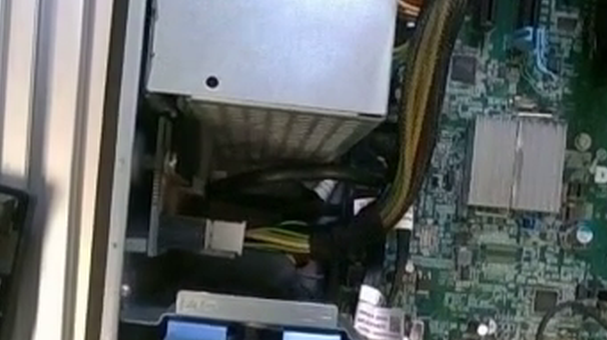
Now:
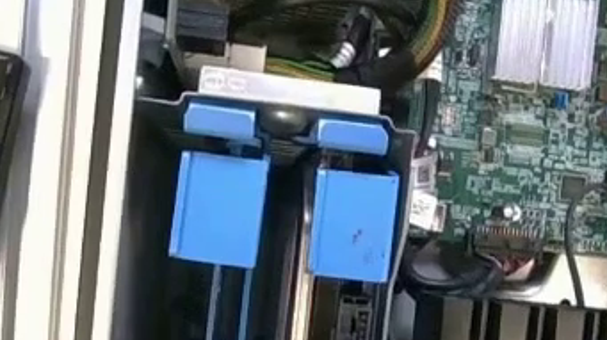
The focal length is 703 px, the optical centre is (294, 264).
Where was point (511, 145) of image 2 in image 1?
[486, 263]
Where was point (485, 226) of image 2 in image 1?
out of view
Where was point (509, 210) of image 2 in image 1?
[484, 327]
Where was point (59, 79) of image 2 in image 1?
[63, 204]
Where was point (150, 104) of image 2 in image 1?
[133, 324]
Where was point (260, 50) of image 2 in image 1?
[240, 226]
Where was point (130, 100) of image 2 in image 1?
[114, 338]
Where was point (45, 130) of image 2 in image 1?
[51, 253]
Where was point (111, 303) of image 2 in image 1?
out of view
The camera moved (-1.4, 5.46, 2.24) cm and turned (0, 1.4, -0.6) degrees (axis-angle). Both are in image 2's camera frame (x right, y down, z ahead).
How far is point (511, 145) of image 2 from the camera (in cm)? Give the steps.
Same point in image 1: (486, 263)
Lens distortion: small
Corrected for the turn = (486, 263) rotated by (0, -1.4, 0.6) degrees = (468, 265)
Parallax in y = 265 − 145 = 120 px
Pixels from centre = 265 − 264 = 1 px
Depth = (focal length × move down − pixels from centre × move ahead) ÷ parallax = (703 × 5.46 − 1 × 2.24) ÷ 120 = (3838.38 − 2.24) ÷ 120 = 3836.14 ÷ 120 = 32.0 cm
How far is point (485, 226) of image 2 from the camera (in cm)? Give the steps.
Same point in image 1: out of view, so can't triangulate
Depth ≈ 31.6 cm
